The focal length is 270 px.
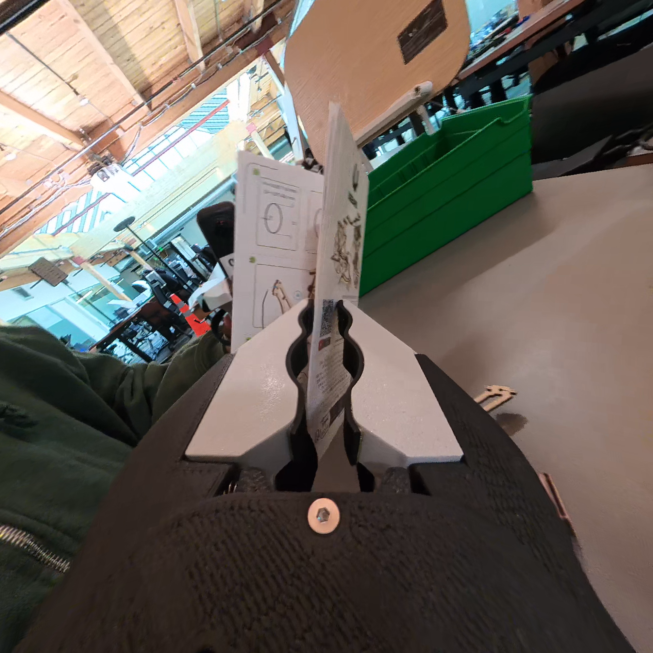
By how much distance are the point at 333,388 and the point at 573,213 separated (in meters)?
0.31

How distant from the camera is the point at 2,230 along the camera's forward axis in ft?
14.12

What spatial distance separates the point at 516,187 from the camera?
0.34m

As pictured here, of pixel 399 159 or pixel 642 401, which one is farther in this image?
pixel 399 159

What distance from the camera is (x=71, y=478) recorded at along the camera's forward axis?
7.78 inches

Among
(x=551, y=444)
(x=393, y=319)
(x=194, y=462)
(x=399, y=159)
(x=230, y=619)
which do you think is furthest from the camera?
(x=399, y=159)

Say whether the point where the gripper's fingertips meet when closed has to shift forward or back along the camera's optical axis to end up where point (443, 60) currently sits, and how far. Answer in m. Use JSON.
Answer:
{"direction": "forward", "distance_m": 0.250}

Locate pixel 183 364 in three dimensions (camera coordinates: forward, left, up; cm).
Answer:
(33.9, 17.7, -4.7)

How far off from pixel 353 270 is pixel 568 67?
7.964 feet

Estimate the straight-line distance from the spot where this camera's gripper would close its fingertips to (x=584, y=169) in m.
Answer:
0.40

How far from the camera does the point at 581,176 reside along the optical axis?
1.010 ft

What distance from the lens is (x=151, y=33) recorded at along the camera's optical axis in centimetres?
379.0

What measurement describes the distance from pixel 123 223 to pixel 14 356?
529.9 centimetres

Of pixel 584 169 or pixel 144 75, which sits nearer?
pixel 584 169

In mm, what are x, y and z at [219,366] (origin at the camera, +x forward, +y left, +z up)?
(91, 36, -13)

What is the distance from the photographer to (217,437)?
68 mm

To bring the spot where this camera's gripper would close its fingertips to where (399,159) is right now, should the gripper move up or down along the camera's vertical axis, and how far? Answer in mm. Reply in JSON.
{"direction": "up", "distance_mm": 280}

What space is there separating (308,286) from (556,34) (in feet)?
6.34

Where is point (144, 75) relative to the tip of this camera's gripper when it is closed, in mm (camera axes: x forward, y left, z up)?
(4199, 2893, 3971)

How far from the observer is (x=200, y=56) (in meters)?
4.27

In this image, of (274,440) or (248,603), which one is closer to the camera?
(248,603)

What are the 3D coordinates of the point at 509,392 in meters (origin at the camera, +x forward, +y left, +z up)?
(0.167, -0.111, -0.040)

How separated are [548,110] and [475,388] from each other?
474 millimetres

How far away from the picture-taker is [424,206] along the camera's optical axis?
0.34 metres

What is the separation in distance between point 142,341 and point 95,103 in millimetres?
3702

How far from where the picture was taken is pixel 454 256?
34.1cm

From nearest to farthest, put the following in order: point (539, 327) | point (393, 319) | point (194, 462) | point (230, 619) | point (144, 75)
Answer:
1. point (230, 619)
2. point (194, 462)
3. point (539, 327)
4. point (393, 319)
5. point (144, 75)
